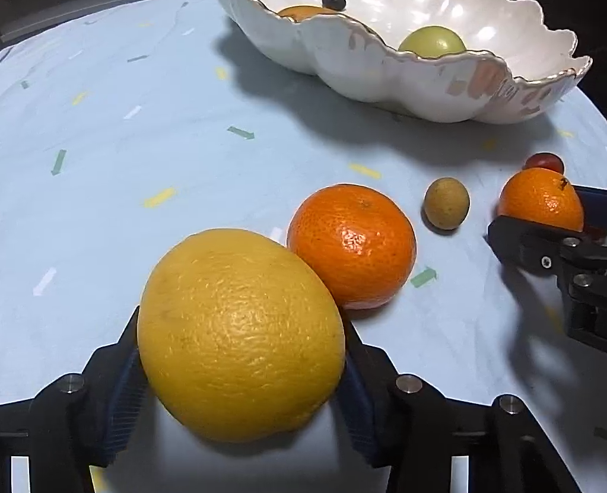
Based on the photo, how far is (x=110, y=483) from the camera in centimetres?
8.5

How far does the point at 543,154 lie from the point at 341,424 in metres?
0.189

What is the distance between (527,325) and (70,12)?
2.385 ft

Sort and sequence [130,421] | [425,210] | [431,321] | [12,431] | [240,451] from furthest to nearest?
[425,210] > [431,321] > [240,451] > [130,421] > [12,431]

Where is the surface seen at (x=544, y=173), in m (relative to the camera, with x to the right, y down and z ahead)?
(0.115, -0.031, 0.142)

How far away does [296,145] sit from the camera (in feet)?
0.588

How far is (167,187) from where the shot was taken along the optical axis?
15.3cm

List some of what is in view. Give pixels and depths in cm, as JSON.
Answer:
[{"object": "tangerine", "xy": [353, 245], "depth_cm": 10.9}, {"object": "large yellow citrus", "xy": [241, 334], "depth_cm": 7.4}]

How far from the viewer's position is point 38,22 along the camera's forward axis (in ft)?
1.388

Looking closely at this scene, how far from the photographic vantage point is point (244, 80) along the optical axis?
0.685 ft

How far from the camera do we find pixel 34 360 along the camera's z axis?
0.330ft

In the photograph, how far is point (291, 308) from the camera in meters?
0.081

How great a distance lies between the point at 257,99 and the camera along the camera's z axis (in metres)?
0.198

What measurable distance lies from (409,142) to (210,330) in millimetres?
160

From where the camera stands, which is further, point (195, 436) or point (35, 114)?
point (35, 114)

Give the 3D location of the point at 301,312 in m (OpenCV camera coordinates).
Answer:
(0.000, 0.015, 0.082)

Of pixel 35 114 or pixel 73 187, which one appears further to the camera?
pixel 35 114

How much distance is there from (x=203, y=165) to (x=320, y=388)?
121mm
